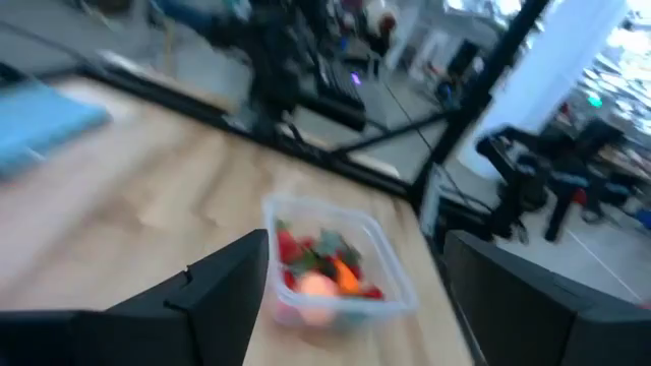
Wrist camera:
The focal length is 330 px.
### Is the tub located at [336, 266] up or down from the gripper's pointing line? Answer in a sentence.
In gripper coordinates, the vertical direction toward the tub located at [336, 266] is down.

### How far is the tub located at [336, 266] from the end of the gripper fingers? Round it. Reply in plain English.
Straight-line range from the fingertips to the tub located at [336, 266]: 31 cm.

